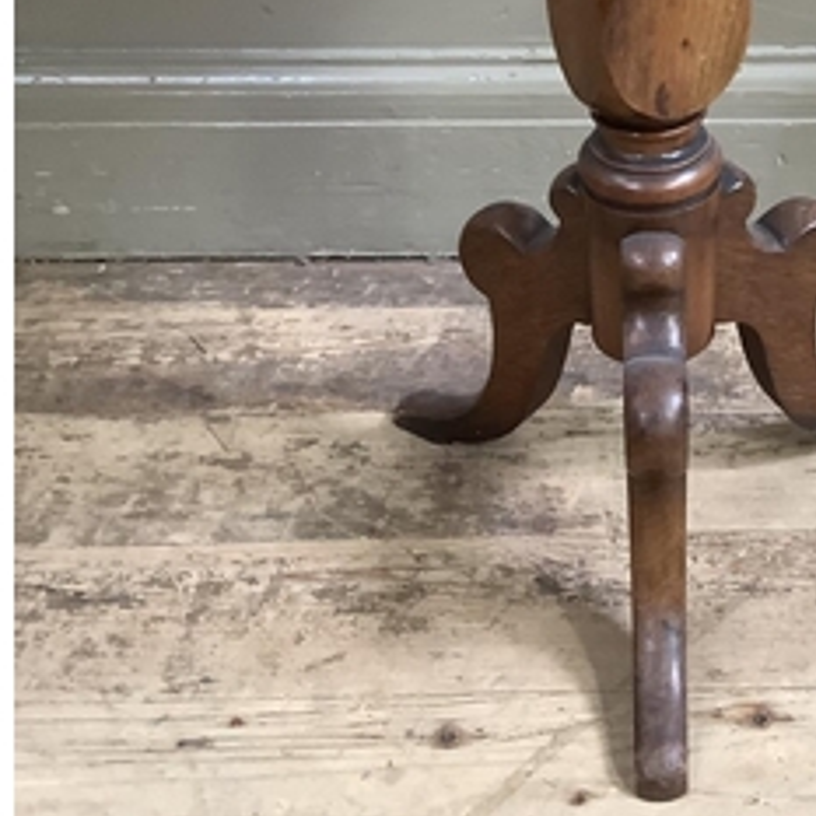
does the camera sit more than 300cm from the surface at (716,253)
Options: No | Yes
No
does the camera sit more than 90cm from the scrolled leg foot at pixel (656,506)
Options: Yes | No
Yes
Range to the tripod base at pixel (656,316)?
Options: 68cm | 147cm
147cm
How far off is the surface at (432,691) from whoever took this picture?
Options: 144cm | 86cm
144cm
